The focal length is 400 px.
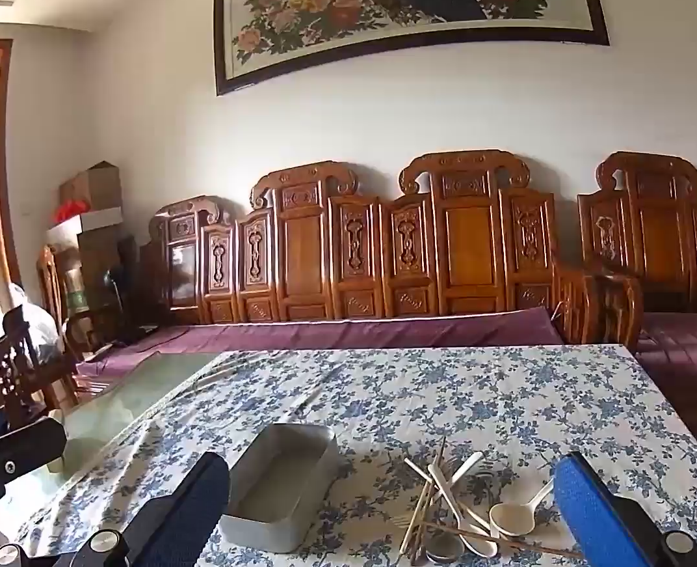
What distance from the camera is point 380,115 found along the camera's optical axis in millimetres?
1620

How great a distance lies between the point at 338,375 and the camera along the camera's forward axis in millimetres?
867

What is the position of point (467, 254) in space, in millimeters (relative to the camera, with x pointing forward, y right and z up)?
(1515, 458, 119)

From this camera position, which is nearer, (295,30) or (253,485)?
(253,485)

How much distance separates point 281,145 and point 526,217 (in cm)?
112.3

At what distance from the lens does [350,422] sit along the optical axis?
26.25 inches

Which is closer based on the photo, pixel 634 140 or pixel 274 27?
pixel 634 140

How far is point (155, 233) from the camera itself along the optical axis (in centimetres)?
206.0

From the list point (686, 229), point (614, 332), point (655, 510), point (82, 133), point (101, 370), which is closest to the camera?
point (655, 510)

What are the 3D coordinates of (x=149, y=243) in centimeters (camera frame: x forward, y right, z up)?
(208.2, -113.4, 25.9)

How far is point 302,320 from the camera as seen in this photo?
1757mm

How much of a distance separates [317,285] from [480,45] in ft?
4.141

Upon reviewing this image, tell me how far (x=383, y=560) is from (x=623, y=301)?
964 millimetres

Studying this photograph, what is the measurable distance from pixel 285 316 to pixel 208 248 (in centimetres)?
56.5

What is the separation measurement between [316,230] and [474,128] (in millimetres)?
792

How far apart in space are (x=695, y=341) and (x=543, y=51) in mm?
1269

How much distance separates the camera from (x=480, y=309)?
1493 millimetres

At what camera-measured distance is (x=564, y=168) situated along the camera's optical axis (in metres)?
1.413

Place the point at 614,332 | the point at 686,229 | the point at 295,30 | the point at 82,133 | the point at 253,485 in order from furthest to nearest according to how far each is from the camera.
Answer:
the point at 82,133 → the point at 295,30 → the point at 686,229 → the point at 614,332 → the point at 253,485

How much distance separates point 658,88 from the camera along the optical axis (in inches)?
46.41

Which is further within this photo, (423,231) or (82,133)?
(82,133)

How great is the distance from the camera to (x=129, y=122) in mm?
2052

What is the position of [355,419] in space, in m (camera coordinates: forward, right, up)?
(0.670, 0.010, -0.235)
